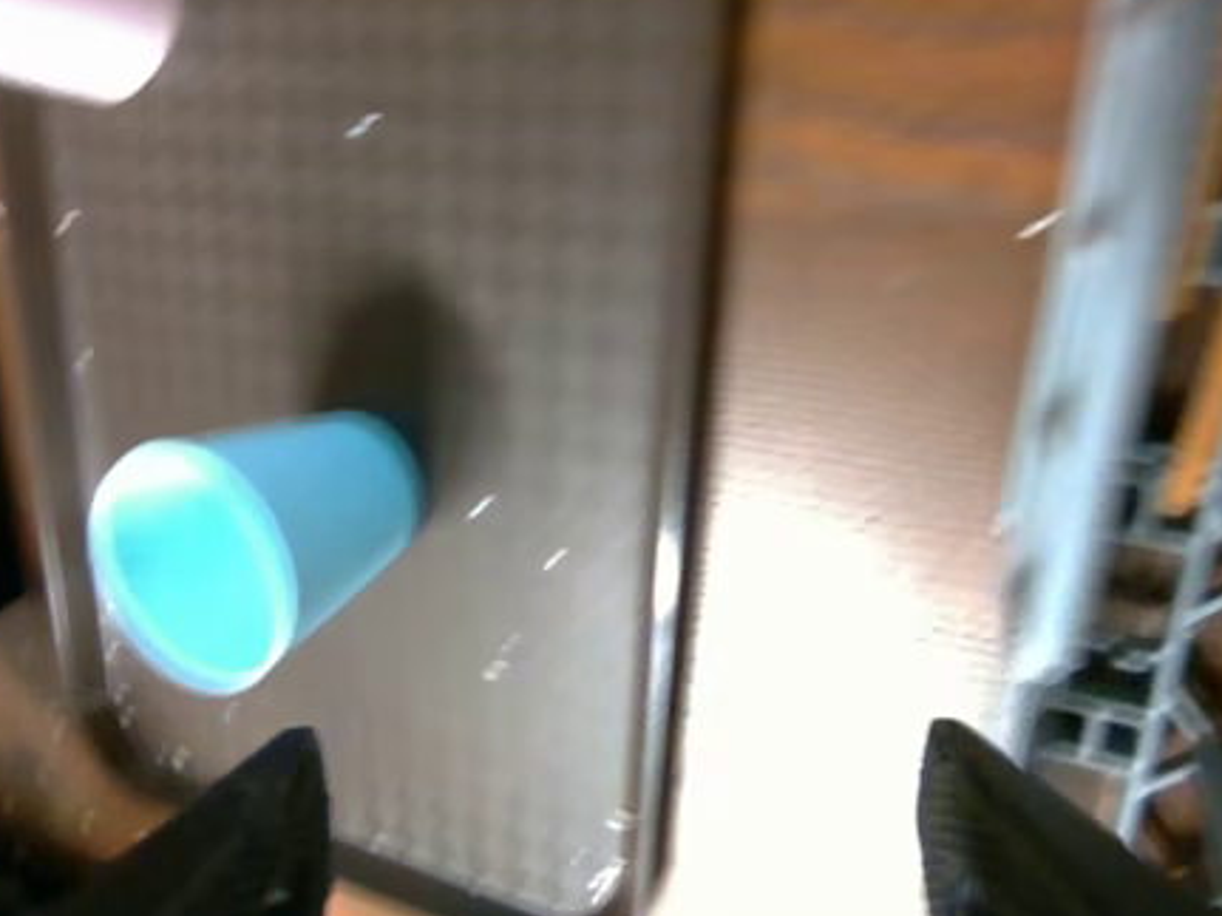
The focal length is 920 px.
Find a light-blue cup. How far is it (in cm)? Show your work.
Location: (214, 565)
Endpoints: (123, 628), (365, 415)
Span in pixels = sqrt((365 - 123)^2 + (628 - 415)^2) = 322 px
Real span ≈ 10.6 cm
Distance from the camera = focal length * real span / span in pixels = 920 * 10.6 / 322 = 30.3 cm
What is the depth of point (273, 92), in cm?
32.1
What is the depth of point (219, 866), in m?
0.07
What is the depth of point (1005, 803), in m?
0.08
